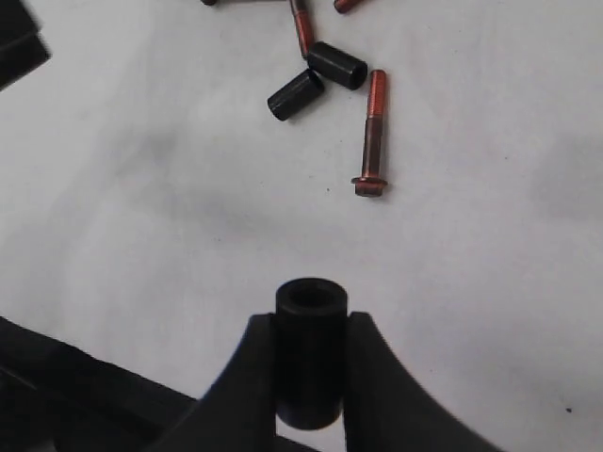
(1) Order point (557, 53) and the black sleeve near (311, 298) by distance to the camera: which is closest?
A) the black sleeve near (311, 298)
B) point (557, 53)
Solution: A
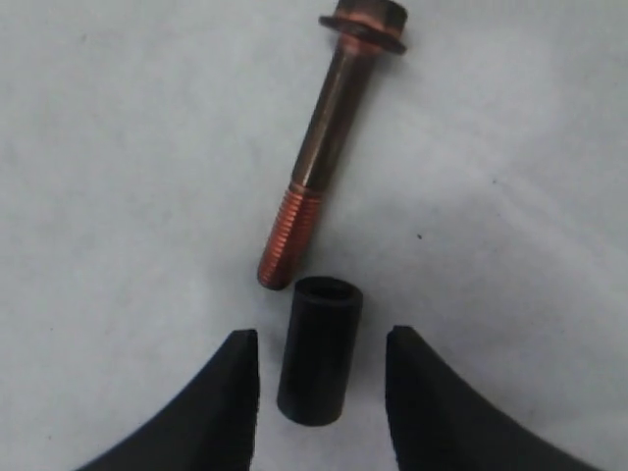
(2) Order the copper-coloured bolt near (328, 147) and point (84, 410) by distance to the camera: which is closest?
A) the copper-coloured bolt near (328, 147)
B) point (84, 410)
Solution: A
